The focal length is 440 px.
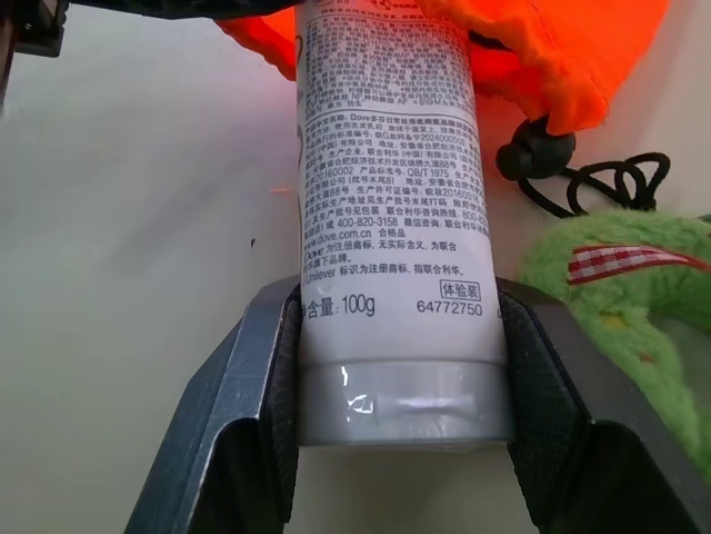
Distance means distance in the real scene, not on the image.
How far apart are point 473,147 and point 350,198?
32 millimetres

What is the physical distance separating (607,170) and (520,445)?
0.098 meters

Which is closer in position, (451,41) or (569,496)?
(569,496)

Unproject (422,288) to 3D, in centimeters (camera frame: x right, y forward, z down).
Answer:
(1.2, 7.5, 0.4)

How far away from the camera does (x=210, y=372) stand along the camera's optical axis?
64 millimetres

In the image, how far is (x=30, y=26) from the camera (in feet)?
0.398

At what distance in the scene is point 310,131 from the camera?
0.093 meters

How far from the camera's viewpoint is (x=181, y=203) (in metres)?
0.146

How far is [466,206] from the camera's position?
86 mm

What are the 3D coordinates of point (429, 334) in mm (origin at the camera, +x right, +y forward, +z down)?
(13, 73, 11)

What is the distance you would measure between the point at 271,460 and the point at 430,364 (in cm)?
2.8

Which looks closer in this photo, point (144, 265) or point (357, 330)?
point (357, 330)

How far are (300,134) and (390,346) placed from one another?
5.3cm

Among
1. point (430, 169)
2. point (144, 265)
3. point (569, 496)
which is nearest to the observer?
point (569, 496)

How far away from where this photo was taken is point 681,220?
0.103 m

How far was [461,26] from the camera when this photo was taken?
10.3cm

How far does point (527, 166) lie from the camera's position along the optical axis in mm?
125

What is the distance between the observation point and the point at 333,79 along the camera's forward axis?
0.308 ft

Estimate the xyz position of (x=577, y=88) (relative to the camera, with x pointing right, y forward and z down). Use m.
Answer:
(0.056, 0.108, -0.043)

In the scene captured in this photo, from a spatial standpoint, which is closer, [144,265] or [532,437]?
[532,437]

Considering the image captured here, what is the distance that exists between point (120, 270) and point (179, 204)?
0.028 meters

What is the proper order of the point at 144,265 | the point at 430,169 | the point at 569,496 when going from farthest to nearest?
the point at 144,265, the point at 430,169, the point at 569,496

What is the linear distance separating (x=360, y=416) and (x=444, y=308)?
0.074ft
